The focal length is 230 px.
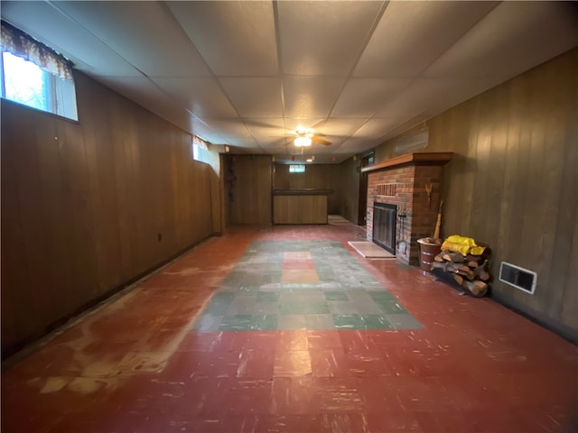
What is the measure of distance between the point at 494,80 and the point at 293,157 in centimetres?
564

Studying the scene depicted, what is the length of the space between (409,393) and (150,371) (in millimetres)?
1595

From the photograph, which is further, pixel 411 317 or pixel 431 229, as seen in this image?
pixel 431 229

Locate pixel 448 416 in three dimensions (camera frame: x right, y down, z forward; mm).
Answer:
(823, 1033, 1174)

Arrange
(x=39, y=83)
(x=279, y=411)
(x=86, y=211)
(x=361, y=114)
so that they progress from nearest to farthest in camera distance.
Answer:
1. (x=279, y=411)
2. (x=39, y=83)
3. (x=86, y=211)
4. (x=361, y=114)

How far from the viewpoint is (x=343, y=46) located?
1707 mm

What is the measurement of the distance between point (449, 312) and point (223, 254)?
3.32 m

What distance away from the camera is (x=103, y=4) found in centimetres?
132

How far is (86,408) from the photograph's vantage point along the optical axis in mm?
1220

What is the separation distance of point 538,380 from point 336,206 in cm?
946

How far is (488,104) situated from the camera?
98.1 inches

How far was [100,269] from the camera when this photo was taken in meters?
2.32

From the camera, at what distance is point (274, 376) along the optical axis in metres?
1.42

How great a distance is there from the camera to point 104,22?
4.75ft

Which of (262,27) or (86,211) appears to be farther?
(86,211)

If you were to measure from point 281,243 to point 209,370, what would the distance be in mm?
3516

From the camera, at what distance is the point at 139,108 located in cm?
288

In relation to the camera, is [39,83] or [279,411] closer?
[279,411]

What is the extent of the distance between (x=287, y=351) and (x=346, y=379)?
17.2 inches

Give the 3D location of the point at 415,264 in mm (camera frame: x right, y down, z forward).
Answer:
(1935, 737, 3465)

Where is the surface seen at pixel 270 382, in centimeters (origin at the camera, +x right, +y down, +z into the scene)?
(-11, 101, 138)

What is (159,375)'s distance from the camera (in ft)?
4.69

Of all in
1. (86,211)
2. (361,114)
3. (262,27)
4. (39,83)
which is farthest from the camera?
(361,114)
